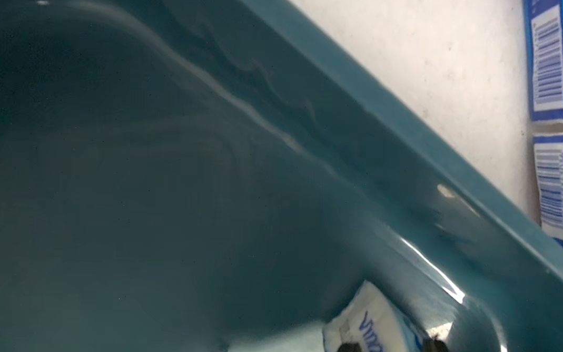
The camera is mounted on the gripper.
### Q: distance between the surface at <134, 20> and the surface at <254, 267>, in mm? Just the number.
77

### Find the distance between the surface at <407, 251> and the camera. Measure in mm. Just the number.
125

### Quick check: how far is the surface at <184, 187> from the surface at <514, 144>, in mm? Just the number.
120

### Please report the distance between the lens and the surface at <514, 144>. Measure in mm. Just the number.
122

### Under 190 millimetres from the camera, the surface at <134, 20>? Yes or no?
yes

